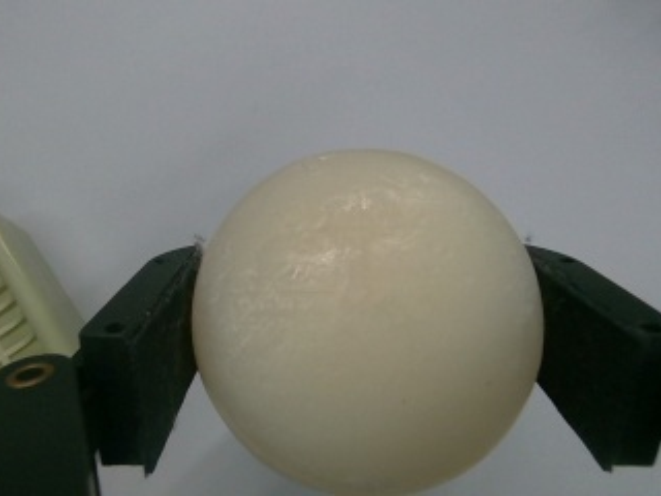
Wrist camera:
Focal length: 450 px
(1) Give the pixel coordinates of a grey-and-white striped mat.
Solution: I can't find the grey-and-white striped mat in this picture.
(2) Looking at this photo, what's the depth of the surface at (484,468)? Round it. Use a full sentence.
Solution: The surface at (484,468) is at a depth of 17cm.
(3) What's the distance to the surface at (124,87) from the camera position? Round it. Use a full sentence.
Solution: The surface at (124,87) lies at roughly 25cm from the camera.
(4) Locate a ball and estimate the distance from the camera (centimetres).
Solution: (366,327), 7cm
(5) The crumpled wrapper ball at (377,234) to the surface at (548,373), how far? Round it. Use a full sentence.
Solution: I don't see a crumpled wrapper ball.
